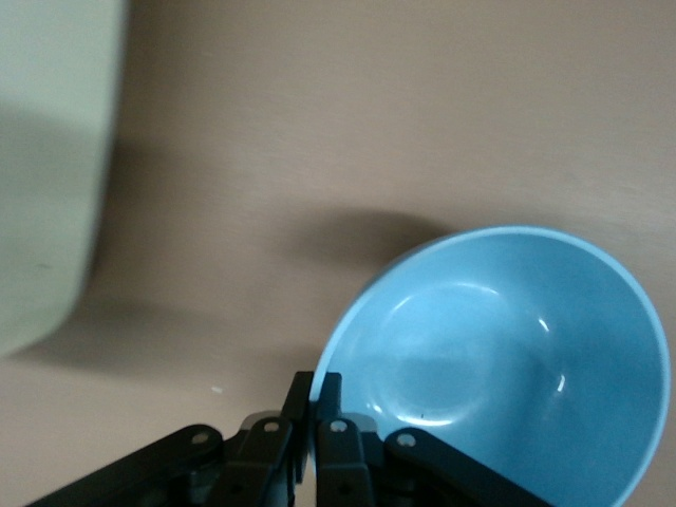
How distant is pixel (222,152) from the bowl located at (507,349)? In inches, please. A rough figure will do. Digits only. 6
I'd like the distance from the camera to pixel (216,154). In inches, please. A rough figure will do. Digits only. 8
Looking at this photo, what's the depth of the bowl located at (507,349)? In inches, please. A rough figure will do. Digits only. 7
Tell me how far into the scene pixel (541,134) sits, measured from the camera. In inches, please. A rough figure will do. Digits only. 7
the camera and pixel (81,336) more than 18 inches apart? no
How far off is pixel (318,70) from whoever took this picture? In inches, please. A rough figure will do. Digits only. 7
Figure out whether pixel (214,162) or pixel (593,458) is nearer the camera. pixel (593,458)
